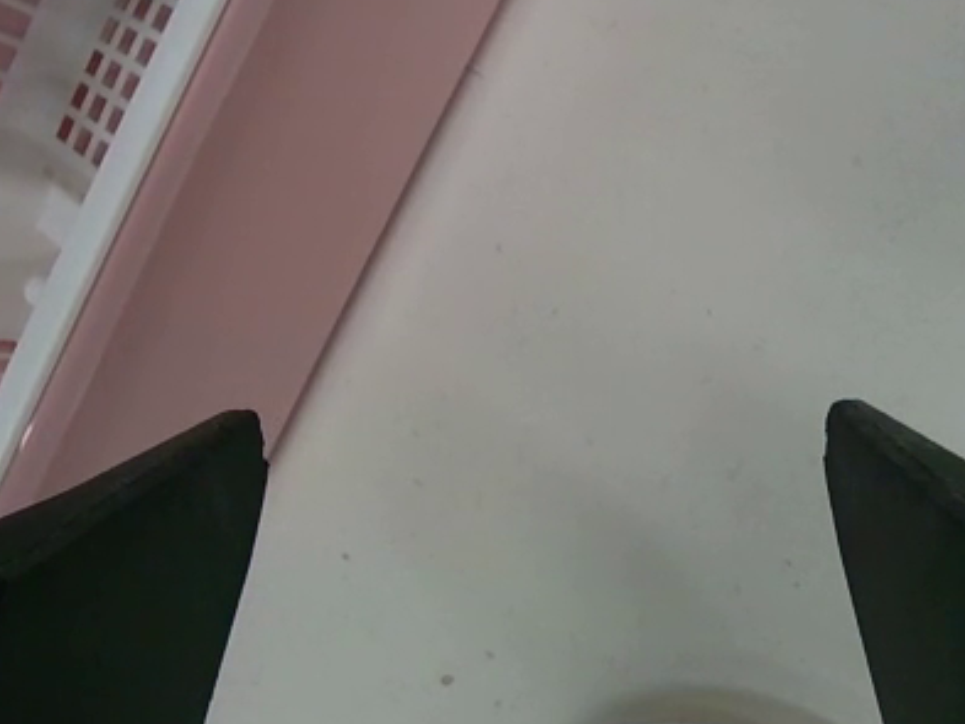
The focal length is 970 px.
### Is the pink dish rack at pixel (94, 190) to the gripper's left or to its right?
left

### How far must you still advance to be level with the pink dish rack at pixel (94, 190)? Use mm. A rough figure will do.
135 mm

